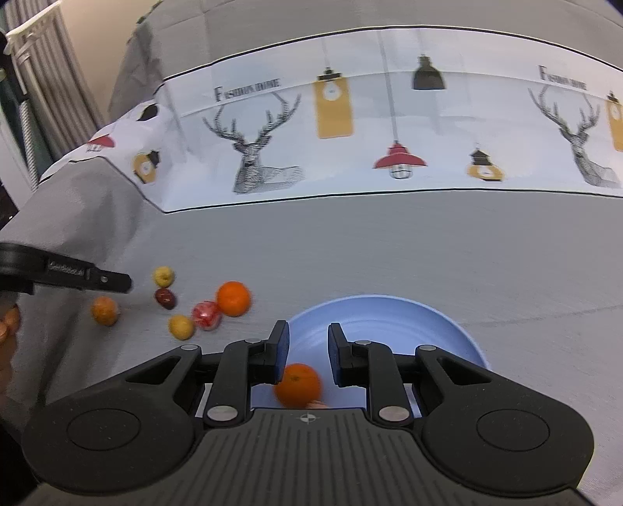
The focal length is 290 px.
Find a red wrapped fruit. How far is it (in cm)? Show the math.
Pixel: (206, 314)
Endpoints: (199, 303), (214, 329)
Apparent span = √((214 − 199)² + (329 − 303)²) = 30 px
Actual span ≈ 3.1 cm
Distance from the camera = focal length × actual span / apparent span = 290 × 3.1 / 30 = 30.0 cm
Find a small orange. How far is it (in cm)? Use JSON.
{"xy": [104, 310], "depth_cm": 30.7}
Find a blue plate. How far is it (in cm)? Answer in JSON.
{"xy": [448, 323], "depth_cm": 21.6}
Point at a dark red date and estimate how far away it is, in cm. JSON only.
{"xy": [166, 298], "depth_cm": 31.7}
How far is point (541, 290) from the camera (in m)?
0.233
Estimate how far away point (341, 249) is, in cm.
33.7
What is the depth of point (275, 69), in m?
0.446
